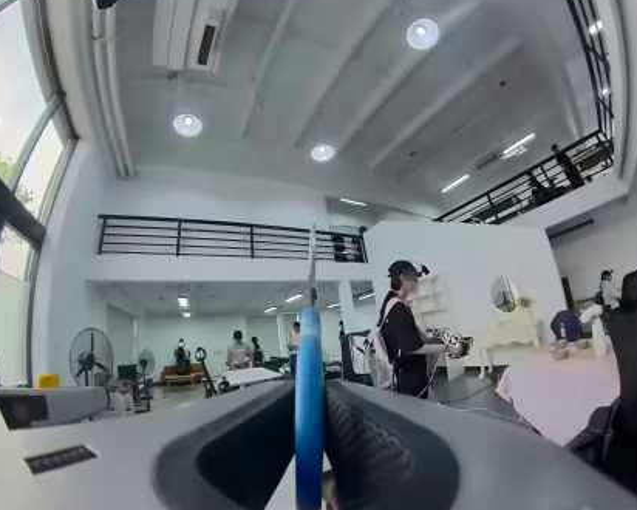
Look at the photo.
- I need to know: is the spot at pixel (523,317) over 14 feet from the camera?
- No
- depth of the spot at pixel (381,184)
Reply in plain English.
- Around 23.5 feet.
- how far apart the spot at pixel (523,317) and the spot at pixel (112,186)
Reply in plain English.
- About 25.0 feet.
- Is the spot at pixel (184,201) less than 9.6 feet from the camera?
- No
